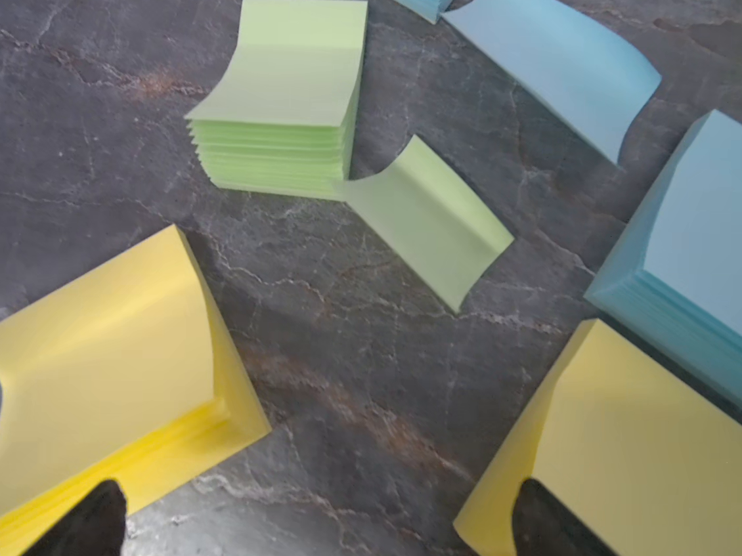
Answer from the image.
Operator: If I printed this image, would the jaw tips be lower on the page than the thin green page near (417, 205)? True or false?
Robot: true
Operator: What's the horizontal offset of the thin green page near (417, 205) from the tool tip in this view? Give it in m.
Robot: right by 0.037 m
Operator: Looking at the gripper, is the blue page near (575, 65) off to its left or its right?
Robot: right
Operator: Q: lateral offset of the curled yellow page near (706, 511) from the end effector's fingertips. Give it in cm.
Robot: right by 11.1 cm
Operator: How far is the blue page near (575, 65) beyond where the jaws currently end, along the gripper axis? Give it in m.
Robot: ~0.117 m
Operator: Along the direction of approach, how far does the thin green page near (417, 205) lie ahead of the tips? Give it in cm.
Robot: ~9.3 cm
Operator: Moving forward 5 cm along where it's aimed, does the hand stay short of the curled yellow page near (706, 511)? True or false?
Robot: false
